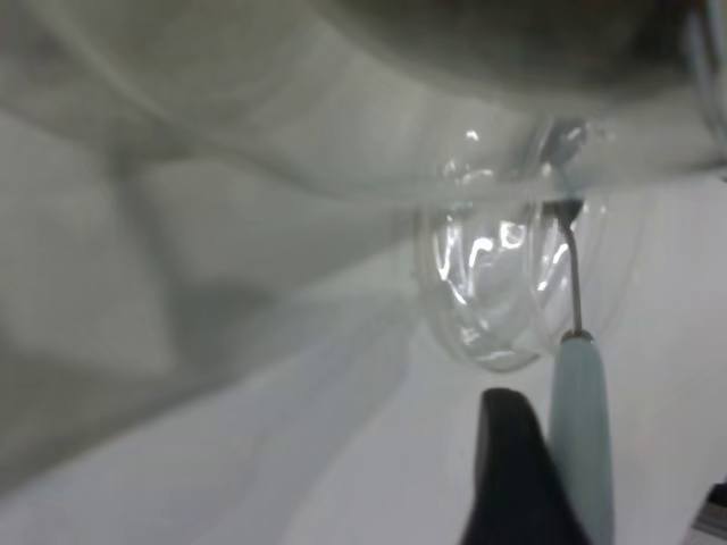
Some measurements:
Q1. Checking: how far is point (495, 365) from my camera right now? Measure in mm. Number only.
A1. 209

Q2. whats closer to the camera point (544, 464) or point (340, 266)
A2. point (544, 464)

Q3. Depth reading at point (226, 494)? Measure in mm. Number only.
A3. 135

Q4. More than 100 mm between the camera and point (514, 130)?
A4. Yes.

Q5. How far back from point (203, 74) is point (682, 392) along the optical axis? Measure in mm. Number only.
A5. 269

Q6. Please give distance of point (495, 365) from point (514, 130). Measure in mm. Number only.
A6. 69

